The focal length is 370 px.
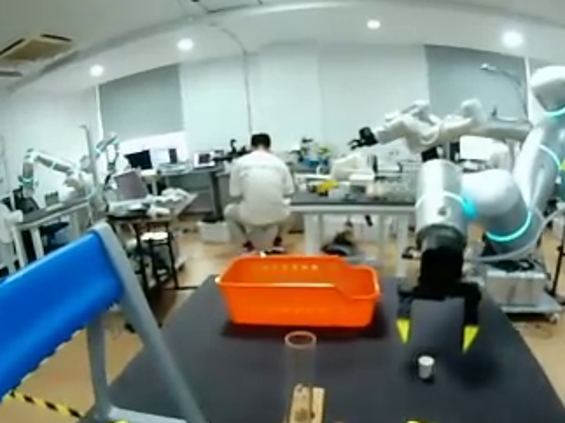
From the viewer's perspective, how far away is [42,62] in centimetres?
375.8

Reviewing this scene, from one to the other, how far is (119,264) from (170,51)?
516.3 cm

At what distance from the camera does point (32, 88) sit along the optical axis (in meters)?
4.420

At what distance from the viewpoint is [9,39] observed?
2.687 meters

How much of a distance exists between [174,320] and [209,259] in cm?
287.9

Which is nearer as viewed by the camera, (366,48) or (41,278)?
(41,278)

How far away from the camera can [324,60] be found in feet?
16.827

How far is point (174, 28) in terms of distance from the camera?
3.702m

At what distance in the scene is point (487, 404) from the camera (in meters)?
0.401

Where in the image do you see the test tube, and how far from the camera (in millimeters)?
(299, 362), 442 millimeters

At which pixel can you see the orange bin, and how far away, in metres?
(299,294), 0.634 metres

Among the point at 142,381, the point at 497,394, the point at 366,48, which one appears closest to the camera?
the point at 497,394

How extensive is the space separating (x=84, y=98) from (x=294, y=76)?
11.844 ft

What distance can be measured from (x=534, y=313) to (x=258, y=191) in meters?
2.361

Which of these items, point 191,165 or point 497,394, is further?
point 191,165

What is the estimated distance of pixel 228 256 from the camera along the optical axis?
358.3 cm

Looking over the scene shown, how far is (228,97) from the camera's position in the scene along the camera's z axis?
557.3cm

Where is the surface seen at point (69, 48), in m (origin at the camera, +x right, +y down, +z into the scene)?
(-2.434, -2.103, 3.607)

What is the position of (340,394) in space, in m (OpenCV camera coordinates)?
(0.083, 0.248, 0.462)
